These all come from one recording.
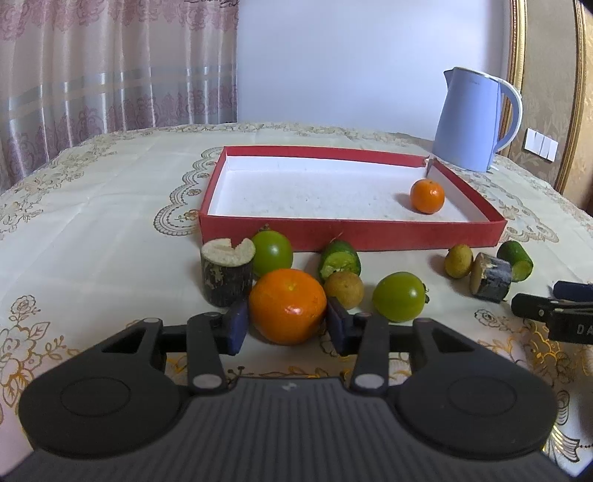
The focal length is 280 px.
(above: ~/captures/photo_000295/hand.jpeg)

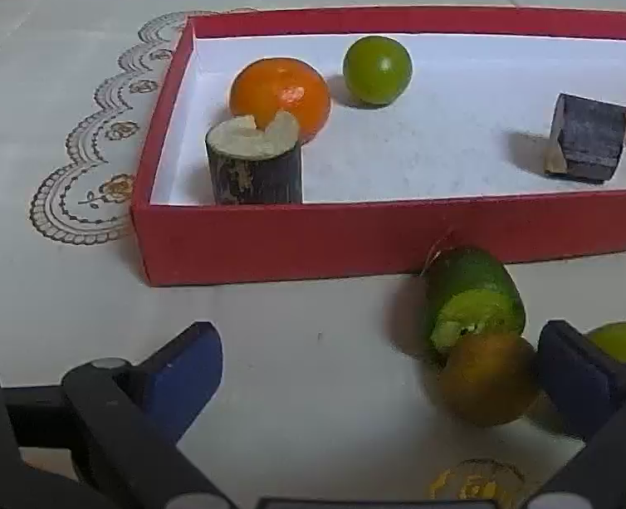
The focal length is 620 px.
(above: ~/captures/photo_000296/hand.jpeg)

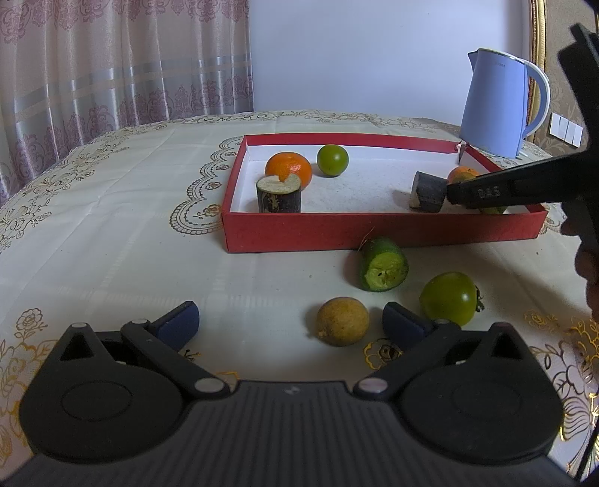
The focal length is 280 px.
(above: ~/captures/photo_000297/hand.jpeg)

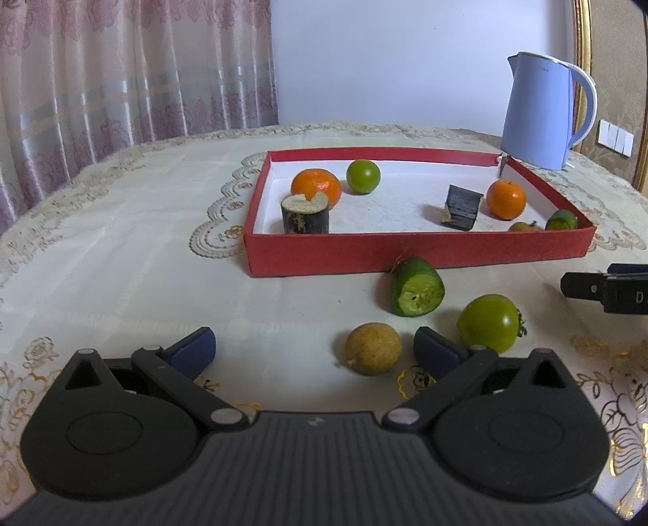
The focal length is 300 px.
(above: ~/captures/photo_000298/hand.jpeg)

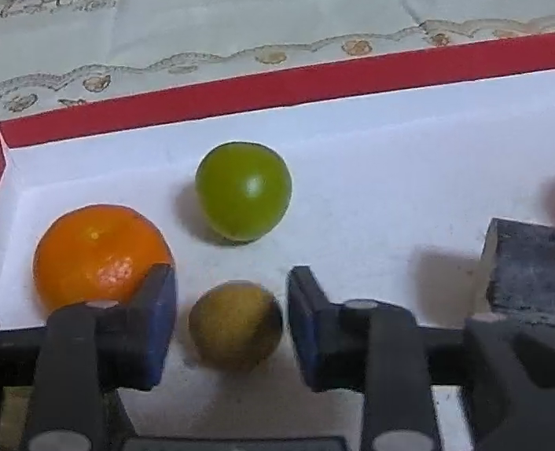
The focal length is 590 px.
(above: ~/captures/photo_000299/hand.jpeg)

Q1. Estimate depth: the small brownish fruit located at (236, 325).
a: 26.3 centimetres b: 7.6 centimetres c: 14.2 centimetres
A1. c

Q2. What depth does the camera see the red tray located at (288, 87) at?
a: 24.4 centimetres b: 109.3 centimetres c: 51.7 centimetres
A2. a

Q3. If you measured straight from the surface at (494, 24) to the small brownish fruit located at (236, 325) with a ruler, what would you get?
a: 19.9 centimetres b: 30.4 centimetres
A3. b

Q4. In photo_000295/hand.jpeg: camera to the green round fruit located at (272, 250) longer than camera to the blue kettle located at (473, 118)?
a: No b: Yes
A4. a

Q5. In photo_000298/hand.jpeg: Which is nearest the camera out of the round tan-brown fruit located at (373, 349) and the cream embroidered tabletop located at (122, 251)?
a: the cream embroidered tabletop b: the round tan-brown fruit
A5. b

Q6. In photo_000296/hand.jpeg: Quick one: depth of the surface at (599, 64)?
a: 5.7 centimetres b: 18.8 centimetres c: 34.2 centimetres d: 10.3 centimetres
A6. c

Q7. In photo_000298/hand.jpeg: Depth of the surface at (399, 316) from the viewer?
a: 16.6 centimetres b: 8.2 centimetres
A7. a

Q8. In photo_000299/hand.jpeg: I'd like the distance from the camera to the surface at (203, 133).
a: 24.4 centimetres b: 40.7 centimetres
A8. a

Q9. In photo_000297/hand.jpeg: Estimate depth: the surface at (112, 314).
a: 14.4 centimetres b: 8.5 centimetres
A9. a

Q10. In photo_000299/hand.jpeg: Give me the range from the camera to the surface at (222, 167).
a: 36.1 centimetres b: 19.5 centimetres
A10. b

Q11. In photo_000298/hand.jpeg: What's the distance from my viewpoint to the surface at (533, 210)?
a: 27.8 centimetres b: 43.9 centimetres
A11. a

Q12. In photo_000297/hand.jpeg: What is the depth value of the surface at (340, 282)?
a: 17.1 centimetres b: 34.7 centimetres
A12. a

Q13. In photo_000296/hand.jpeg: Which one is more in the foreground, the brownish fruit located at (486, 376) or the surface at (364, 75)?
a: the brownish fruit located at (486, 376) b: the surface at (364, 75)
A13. a

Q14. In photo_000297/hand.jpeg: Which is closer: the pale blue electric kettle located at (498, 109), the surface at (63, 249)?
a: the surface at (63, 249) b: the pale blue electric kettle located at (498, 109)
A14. a

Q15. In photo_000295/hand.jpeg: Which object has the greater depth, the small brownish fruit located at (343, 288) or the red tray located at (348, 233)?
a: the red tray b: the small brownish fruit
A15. a

